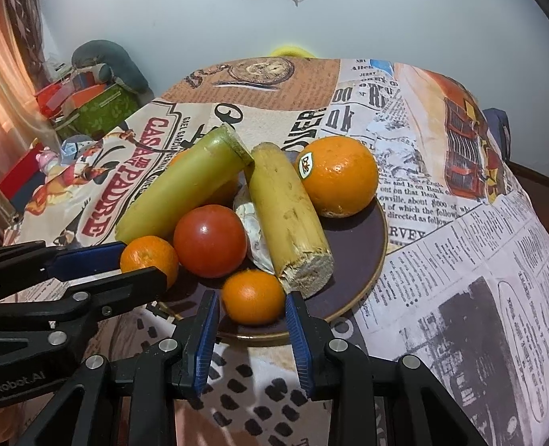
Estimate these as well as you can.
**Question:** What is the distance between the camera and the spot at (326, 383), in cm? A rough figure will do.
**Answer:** 6 cm.

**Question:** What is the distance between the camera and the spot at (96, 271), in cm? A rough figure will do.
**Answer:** 12 cm.

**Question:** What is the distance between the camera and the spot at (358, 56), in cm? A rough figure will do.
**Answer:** 93 cm.

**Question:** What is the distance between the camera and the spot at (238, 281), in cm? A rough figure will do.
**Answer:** 13 cm.

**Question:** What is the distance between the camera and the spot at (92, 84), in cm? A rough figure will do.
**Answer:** 99 cm.

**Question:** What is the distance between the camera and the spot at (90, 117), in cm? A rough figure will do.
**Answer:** 100 cm.

